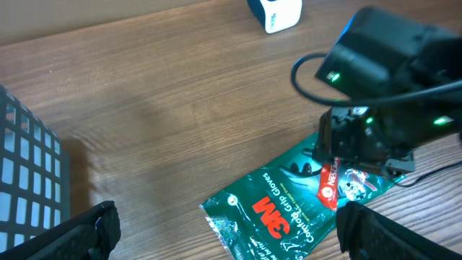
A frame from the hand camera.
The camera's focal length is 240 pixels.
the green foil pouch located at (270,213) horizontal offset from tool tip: right by 56 mm
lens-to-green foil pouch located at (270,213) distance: 332 mm
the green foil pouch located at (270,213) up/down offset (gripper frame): down by 180 mm
